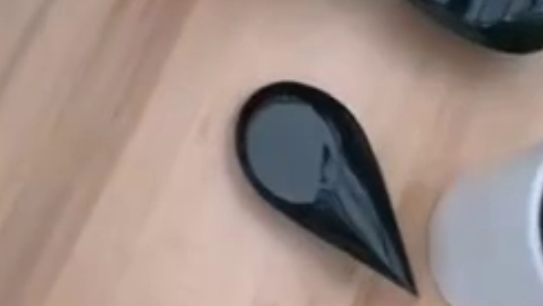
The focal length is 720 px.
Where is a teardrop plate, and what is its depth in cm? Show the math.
Location: (324, 174)
Edge pixels: (307, 229), (366, 141)
Span in the image = sqrt((366 - 307)^2 + (229 - 141)^2) = 106 px
Real span ≈ 4.3 cm
Depth = focal length * real span / span in the image = 720 * 4.3 / 106 = 29.2 cm
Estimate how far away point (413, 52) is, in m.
0.31
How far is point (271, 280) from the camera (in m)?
0.28
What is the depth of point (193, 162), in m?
0.28
